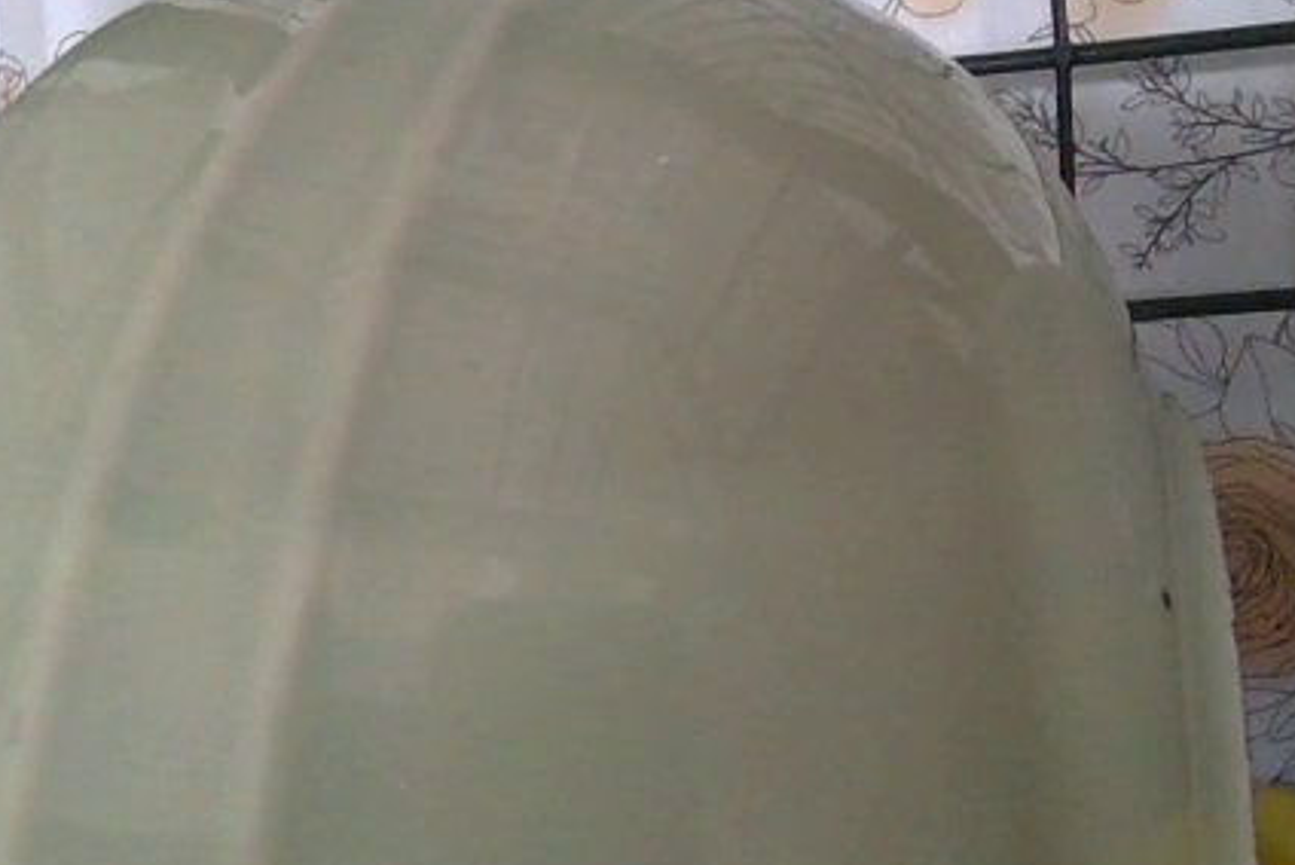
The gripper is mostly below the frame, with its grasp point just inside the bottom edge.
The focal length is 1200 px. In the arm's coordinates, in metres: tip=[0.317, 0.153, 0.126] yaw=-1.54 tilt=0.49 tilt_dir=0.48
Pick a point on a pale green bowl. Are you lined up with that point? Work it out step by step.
Pale green bowl: at (474, 551)
Going straight down, the gripper lands at: (763, 602)
Offset right in the image ≈ 0.002 m
Offset up in the image ≈ 0.028 m
Image right, in the arm's axes = (cos(yaw), sin(yaw)) = (cos(-1.54), sin(-1.54)) = (0.031, -1.000)
Image up, in the arm's axes = (-sin(yaw), cos(yaw)) = (1.000, 0.031)
Move = offset right × image right + offset up × image up = 0.002 × (0.031, -1.000) + 0.028 × (1.000, 0.031) = (0.028, -0.001) m
Target = tip + move = (0.317, 0.153) + (0.028, -0.001) = (0.345, 0.152) m
Length of the move = √(0.028² + (-0.001)²) = 0.028 m
Lined up (within 0.02 m)? 0.028 ≥ 0.02, so no
